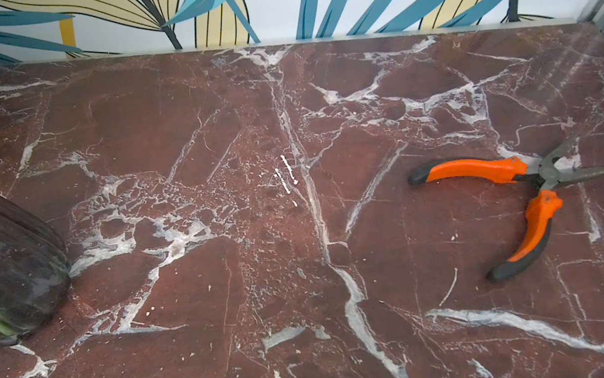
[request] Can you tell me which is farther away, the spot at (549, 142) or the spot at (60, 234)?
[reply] spot at (549, 142)
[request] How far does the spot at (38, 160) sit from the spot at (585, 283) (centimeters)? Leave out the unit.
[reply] 50.8
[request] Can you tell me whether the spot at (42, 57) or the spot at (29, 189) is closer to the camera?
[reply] spot at (29, 189)
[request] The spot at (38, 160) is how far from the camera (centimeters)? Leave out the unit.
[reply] 33.5
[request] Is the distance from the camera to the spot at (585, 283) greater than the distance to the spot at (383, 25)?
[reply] no
